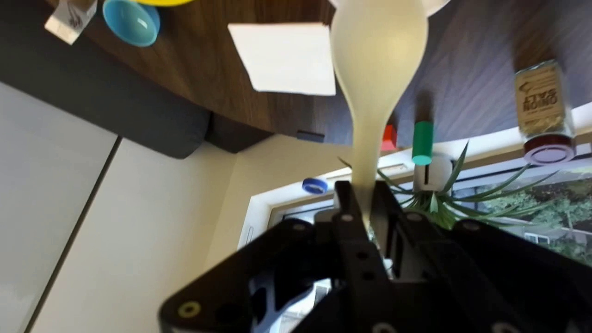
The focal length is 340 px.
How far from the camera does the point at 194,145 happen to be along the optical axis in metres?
1.581

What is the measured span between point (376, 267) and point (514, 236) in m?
0.057

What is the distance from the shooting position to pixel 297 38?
41.4 cm

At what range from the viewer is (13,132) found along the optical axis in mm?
1370

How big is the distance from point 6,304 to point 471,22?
1.644m

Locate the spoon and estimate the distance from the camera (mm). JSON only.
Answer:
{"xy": [377, 50], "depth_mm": 146}

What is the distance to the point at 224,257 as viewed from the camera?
1.565 meters

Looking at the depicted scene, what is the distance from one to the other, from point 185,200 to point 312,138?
123.7 cm

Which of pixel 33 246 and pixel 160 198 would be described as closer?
pixel 33 246

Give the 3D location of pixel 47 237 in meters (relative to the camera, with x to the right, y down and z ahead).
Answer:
(-0.994, 0.274, 1.343)

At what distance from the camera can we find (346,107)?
0.522 m

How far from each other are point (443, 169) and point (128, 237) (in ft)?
4.325

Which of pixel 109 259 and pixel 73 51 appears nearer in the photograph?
pixel 73 51

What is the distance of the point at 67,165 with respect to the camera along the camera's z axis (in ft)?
4.752

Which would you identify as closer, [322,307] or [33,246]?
[322,307]

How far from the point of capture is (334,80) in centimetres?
46.9

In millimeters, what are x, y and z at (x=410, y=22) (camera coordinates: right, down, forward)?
(48, -62, 145)

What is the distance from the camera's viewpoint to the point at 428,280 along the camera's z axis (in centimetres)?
9.7
